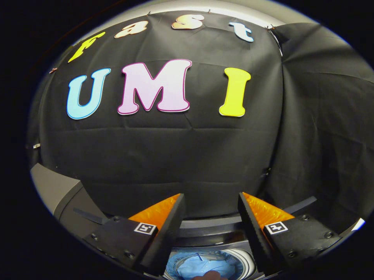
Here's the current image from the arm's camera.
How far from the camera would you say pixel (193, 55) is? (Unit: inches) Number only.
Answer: 20.9
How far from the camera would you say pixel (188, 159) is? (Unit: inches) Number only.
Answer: 26.2
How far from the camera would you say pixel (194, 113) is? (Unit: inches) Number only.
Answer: 24.0
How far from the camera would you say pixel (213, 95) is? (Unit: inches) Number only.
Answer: 23.4
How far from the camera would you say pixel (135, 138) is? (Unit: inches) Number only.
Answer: 24.1
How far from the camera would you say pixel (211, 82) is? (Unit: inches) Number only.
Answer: 22.7
